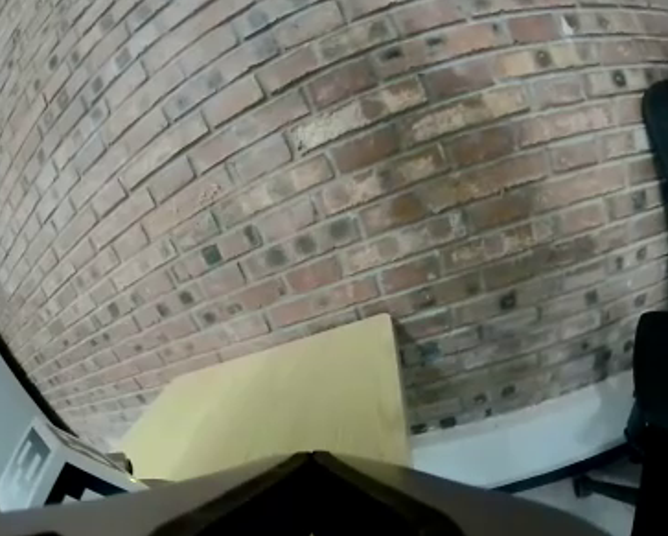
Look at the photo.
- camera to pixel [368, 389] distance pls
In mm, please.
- 342 mm
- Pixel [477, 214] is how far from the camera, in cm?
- 47.7 cm
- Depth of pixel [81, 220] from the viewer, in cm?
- 54.9 cm
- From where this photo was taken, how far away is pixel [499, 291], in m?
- 0.513 m
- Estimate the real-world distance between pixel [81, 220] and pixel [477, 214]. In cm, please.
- 89.2 cm
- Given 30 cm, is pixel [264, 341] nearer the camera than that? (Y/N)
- N
